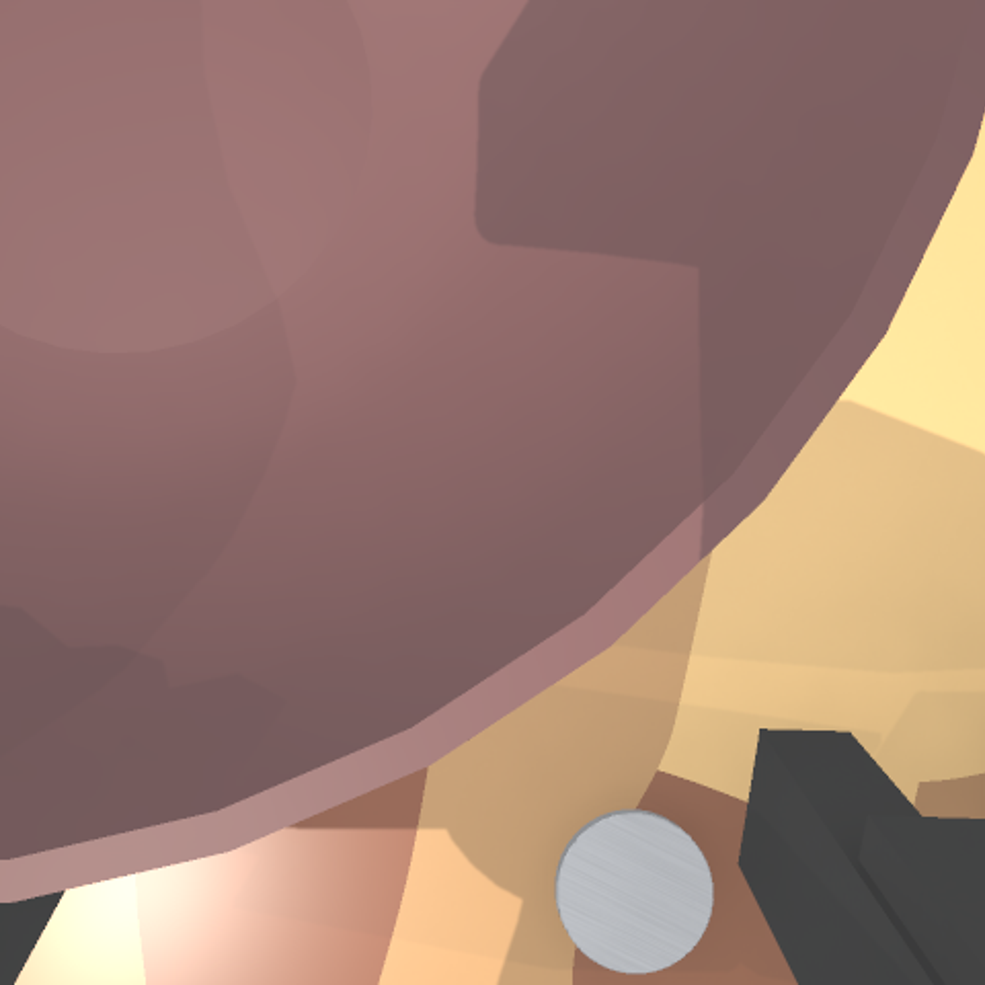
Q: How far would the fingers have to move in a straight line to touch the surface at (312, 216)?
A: 8.1 centimetres.
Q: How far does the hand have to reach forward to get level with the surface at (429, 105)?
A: 3.7 centimetres.
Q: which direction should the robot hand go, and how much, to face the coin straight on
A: 3.1 centimetres right, 1.9 centimetres down.
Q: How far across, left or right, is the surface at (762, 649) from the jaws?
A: 5.1 centimetres right.
